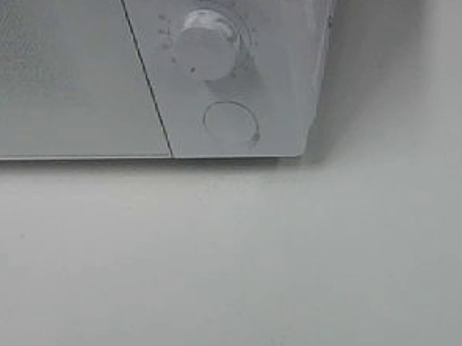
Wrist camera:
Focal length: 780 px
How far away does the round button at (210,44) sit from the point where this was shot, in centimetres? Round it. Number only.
44
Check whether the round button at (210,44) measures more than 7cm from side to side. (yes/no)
No.
